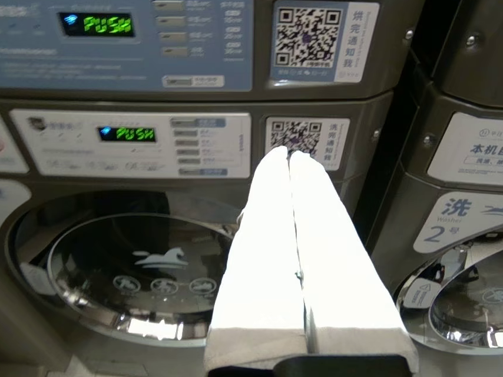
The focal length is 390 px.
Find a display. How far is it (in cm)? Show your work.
Pixel: (80, 23)
Edges: (61, 24), (132, 25)
Apparent size = √((132 − 61)² + (25 − 24)²) = 71 px
True size ≈ 6.9 cm
Distance = focal length × true size / apparent size = 390 × 6.9 / 71 = 37.9 cm
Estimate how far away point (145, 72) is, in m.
0.405
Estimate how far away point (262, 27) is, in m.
0.375
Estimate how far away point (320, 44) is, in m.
0.392
